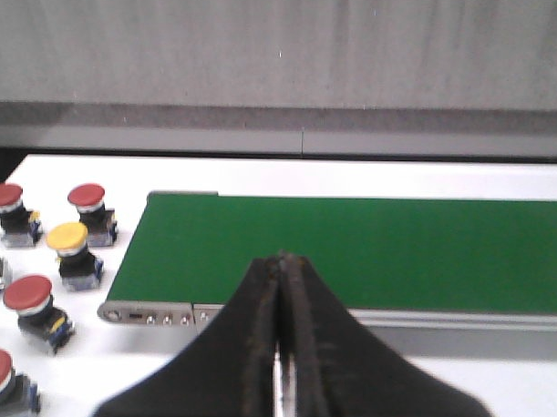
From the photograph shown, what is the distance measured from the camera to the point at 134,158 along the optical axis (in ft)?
2.184

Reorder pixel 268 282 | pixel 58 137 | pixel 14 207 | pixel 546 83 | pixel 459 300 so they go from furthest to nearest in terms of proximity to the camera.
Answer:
pixel 58 137 > pixel 546 83 > pixel 14 207 > pixel 459 300 > pixel 268 282

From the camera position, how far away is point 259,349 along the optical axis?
7.1 cm

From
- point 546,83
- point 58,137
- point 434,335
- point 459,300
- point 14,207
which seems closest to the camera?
point 459,300

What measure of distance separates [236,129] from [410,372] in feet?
1.946

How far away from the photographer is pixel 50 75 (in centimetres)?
64.1

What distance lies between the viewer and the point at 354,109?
23.69 inches

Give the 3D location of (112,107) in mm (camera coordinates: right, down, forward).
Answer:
(-229, -139, 616)

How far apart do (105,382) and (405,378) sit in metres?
0.406

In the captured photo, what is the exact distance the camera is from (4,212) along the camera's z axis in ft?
1.604

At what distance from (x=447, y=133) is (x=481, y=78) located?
3.40 inches

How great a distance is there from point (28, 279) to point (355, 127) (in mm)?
432

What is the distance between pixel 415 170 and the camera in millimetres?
642

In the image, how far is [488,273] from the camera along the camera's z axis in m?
0.407

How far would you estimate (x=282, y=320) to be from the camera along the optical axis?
0.327 ft

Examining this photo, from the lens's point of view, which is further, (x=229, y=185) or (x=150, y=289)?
(x=229, y=185)

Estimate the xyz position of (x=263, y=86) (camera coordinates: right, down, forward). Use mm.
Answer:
(-21, -176, 635)

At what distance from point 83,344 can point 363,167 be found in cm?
41.8

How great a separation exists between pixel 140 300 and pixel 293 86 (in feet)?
1.244

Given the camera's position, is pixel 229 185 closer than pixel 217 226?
No

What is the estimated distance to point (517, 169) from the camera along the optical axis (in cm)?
63.9

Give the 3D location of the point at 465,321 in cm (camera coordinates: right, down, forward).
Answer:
(15.5, 9.4, 38.2)

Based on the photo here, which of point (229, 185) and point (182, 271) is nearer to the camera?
point (182, 271)
